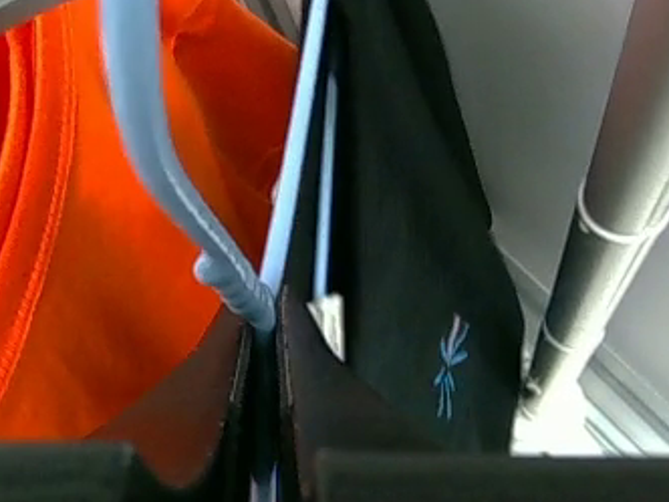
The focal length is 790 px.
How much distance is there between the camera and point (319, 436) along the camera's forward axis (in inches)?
3.17

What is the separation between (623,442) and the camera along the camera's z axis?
1.762ft

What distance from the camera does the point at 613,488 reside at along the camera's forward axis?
3.5cm

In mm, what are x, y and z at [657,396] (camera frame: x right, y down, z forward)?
(216, 96, 550)

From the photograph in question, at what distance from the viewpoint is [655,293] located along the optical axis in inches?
17.58

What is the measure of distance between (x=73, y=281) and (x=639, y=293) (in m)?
0.34

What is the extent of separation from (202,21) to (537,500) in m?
0.34

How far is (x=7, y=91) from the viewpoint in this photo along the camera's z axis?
0.813 ft

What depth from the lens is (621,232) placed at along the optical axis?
19.8cm

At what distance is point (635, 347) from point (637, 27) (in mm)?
434

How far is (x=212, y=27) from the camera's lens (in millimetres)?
348

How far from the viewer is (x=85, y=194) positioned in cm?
25.0

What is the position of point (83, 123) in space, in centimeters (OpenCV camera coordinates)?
(-8.3, -4.2, 25.4)

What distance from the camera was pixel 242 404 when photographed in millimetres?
90

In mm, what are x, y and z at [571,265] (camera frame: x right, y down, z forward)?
(70, 4, 239)
